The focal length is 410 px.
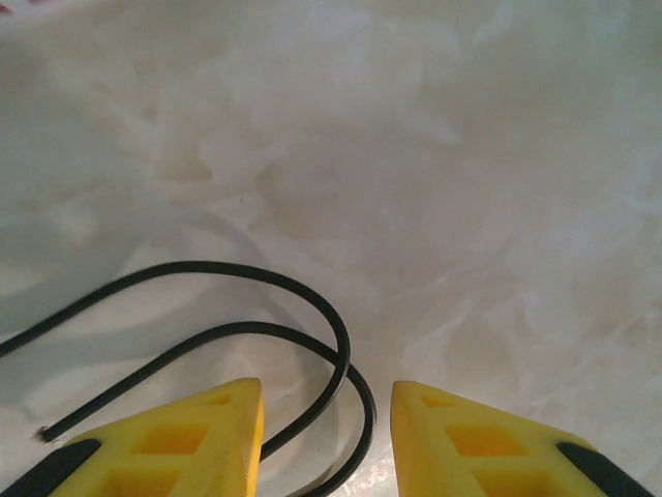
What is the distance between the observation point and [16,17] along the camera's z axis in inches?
4.10

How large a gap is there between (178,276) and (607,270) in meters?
0.124

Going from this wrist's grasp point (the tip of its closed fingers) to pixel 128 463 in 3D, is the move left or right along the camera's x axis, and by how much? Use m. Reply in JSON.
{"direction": "left", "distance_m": 0.029}

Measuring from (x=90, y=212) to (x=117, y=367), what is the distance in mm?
42

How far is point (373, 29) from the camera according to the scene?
11.3 cm

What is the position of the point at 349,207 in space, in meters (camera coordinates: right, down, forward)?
(0.007, -0.012, 0.113)

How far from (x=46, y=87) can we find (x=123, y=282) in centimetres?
5.5

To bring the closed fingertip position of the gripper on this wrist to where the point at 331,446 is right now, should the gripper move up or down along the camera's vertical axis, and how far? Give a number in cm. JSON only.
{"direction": "down", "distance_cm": 2.0}

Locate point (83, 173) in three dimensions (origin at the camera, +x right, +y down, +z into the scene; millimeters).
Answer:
(-64, -21, 107)

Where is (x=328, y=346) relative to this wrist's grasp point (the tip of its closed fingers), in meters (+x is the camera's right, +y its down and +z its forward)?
(0.000, -0.008, 0.019)

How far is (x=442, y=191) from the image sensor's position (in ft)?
0.377

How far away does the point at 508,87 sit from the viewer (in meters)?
0.116

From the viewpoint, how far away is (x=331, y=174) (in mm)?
112

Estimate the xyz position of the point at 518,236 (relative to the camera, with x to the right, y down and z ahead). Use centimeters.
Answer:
(5.6, -0.4, 11.7)

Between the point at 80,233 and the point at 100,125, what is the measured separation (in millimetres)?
29

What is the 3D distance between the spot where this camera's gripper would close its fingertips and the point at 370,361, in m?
0.024

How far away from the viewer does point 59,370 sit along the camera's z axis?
10.7 cm

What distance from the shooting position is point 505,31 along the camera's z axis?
116 millimetres

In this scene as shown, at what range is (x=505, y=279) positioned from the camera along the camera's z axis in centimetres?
11.7

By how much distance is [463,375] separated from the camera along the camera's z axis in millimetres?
116

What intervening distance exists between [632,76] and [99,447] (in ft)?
0.528

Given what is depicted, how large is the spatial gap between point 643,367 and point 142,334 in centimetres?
14.6
